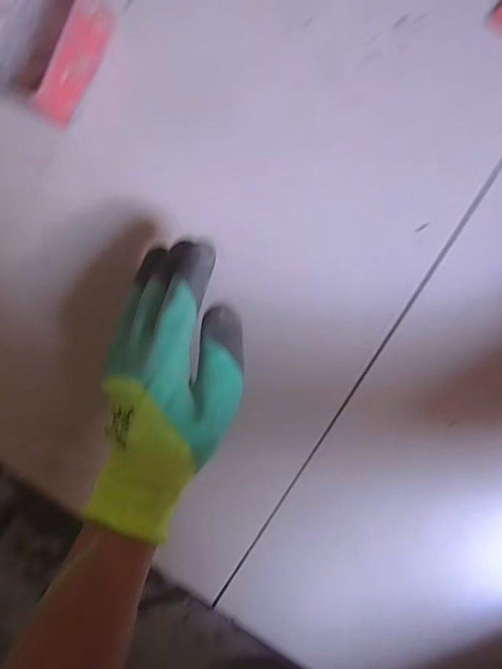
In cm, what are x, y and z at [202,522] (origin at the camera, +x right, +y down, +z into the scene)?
(-4.1, 15.8, 40.4)

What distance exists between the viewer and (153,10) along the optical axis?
37.5 cm

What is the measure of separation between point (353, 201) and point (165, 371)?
0.201 meters

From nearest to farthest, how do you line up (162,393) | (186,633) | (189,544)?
(162,393)
(189,544)
(186,633)

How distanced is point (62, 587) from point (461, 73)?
440mm

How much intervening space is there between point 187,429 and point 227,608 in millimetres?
198

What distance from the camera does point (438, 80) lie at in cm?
36.3

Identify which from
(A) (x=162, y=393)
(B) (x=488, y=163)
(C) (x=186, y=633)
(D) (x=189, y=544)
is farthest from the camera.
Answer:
(C) (x=186, y=633)

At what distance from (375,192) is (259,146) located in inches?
3.81

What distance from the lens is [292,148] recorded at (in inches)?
15.04

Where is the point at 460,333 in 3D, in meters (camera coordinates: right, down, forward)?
(0.161, -0.001, 0.383)

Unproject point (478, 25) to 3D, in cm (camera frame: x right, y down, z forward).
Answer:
(16.3, -22.3, 36.0)

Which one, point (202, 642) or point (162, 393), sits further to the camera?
point (202, 642)

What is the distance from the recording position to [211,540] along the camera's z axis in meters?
0.401

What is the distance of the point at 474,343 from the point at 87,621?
0.330 meters

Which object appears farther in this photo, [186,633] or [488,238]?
[186,633]

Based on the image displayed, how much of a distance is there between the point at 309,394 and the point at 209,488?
0.116 meters

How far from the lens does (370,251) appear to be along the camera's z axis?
0.378 meters

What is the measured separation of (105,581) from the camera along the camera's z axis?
0.948 ft

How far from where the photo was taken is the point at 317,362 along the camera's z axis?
0.398 m

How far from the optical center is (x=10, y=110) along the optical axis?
37.6cm

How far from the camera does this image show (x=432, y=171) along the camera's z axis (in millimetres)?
364
